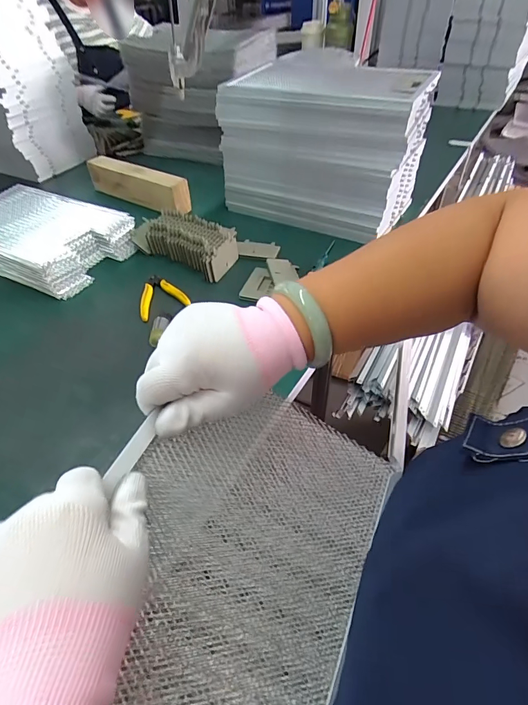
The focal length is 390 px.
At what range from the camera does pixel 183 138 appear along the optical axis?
1.085 metres

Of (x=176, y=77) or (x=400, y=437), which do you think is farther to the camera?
(x=176, y=77)

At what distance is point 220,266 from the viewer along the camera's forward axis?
2.197ft

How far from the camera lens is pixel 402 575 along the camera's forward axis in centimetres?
20.3

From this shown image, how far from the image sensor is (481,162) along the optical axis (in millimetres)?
1176

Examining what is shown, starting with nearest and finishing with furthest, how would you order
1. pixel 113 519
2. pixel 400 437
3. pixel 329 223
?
pixel 113 519 < pixel 400 437 < pixel 329 223

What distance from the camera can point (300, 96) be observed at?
2.093ft

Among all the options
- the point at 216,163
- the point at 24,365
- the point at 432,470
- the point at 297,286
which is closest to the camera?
the point at 432,470

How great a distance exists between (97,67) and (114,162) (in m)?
0.900

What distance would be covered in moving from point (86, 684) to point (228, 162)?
80.5 centimetres

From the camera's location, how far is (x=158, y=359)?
27.2 cm

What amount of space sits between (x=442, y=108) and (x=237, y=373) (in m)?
1.316

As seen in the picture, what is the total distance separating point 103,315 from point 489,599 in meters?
0.603

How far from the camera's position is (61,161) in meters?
1.020

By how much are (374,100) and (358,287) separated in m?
0.436

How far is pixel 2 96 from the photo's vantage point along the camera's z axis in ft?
2.952

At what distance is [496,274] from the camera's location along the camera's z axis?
10.92 inches

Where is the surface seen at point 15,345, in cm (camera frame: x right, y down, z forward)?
(-36.8, -1.0, 58.0)

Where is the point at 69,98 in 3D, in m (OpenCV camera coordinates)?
(-0.480, -0.623, 1.005)

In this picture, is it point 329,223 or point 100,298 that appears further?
point 329,223

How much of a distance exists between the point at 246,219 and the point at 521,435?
0.727 metres

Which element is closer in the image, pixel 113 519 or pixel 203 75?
pixel 113 519

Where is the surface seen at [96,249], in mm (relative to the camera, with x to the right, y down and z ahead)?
(-305, -186, 721)
